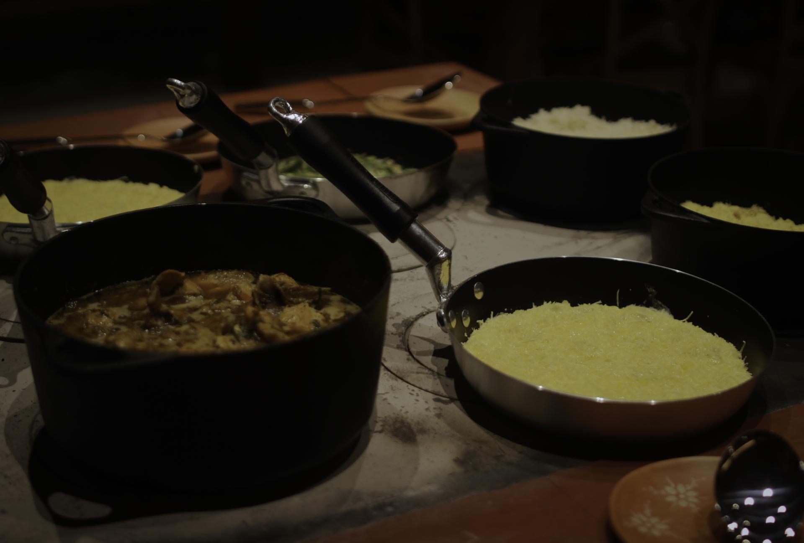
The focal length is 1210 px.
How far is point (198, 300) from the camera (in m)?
0.930
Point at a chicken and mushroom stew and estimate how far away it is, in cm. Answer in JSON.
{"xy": [202, 311], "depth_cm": 91.4}
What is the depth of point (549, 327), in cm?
97.9
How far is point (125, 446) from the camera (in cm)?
77.9
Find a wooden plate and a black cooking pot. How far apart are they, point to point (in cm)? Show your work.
Wooden plate: pixel (429, 111), depth ≈ 155.6 cm
Black cooking pot: pixel (207, 388), depth ≈ 75.0 cm
Difference across the image ≈ 31.8 cm
Depth difference = 155.6 - 75.0 = 80.6 cm
Distance = √(difference across the image² + depth difference²) = √(31.8² + 80.6²) = 86.6 cm
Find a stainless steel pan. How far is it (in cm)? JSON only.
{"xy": [539, 291], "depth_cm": 102.2}
